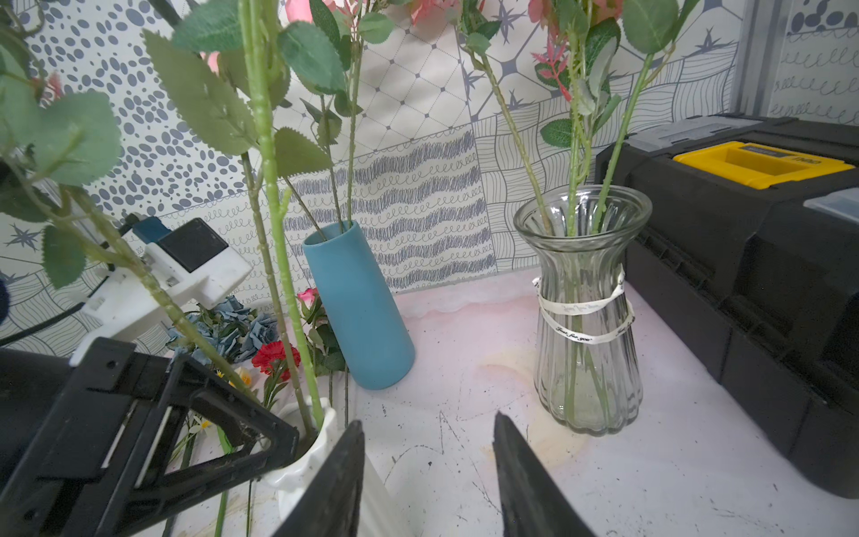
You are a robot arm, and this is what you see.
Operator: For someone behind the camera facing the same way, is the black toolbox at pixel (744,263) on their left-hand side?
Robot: No
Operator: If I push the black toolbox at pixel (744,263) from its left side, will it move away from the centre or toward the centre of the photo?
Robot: Away from the centre
